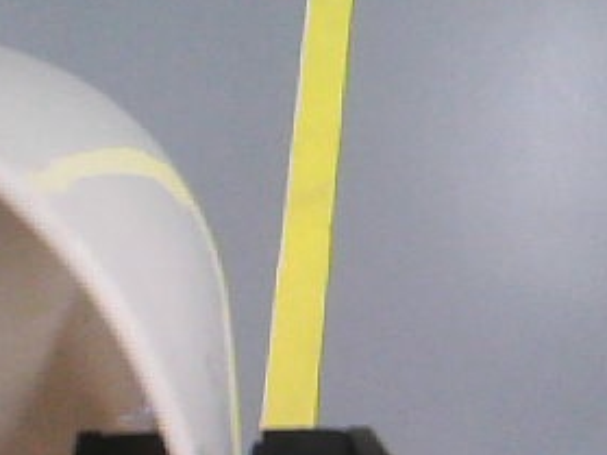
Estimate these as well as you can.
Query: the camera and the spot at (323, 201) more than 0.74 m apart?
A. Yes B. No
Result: A.
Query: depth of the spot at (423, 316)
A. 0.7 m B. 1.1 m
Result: B.
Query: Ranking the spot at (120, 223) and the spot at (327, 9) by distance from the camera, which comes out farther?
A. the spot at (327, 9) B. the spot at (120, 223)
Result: A.
